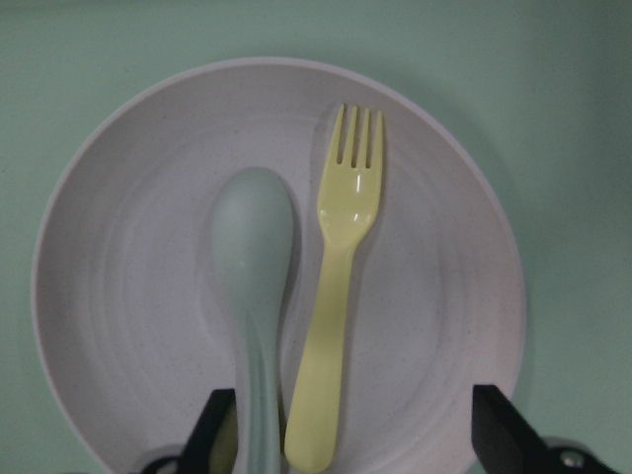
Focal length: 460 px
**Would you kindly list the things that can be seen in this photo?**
There is a pale yellow fork, a grey-green spoon, a round off-white plate, a green surface and two dark gripper fingers.

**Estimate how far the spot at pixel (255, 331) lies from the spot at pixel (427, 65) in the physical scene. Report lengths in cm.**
~13.2 cm

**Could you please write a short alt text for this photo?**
Two pieces of cutlery rest side by side on a round plate, with dark gripper fingers at the bottom edge.

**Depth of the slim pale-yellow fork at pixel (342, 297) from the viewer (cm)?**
~18.8 cm

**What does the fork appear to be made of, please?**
It looks like plastic.

